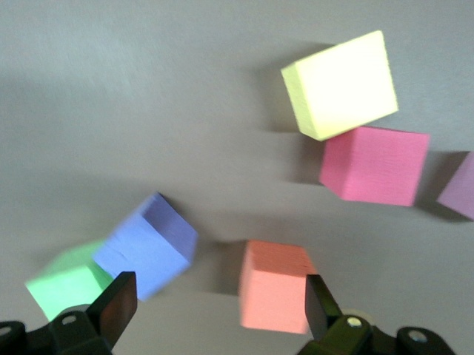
Query: how far to the purple block near (456, 196) from the fingertips
Measure in centimeters. Digits only.
Result: 25.8
Query: fingertips to the sky blue block near (152, 244), full move in tool frame pls
Measure in centimeters. Digits only. Use signs: + is right and down and forward.
Result: [-6.2, -0.3, 7.4]
Query: Gripper needs to face the yellow block near (339, 86). What's the shift across and up/down (centimeters)? Digits only. Positive means right and down.
Result: [8.4, -12.7]
Query: In the direction the gripper is pointing, how far off is the orange block near (275, 269) (centimeters)? Digits only.
Result: 9.2
Query: Need the left-right offset of the orange block near (275, 269) wrt the fingertips. Measure in centimeters. Digits only. Positive means right.
Result: 4.3
